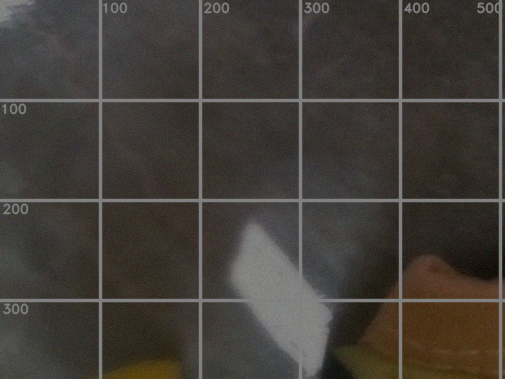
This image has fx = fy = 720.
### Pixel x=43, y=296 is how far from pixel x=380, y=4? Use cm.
5.4

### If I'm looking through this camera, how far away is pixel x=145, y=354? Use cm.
9.5

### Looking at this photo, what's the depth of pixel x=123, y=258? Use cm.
8.7

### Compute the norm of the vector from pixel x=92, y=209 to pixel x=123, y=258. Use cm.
0.8

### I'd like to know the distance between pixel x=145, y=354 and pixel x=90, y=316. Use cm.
0.9

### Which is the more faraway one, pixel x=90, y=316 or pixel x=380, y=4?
pixel x=90, y=316

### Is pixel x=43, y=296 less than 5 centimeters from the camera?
Nope.

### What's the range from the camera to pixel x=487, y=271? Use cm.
8.3

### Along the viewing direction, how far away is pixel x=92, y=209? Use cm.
8.3

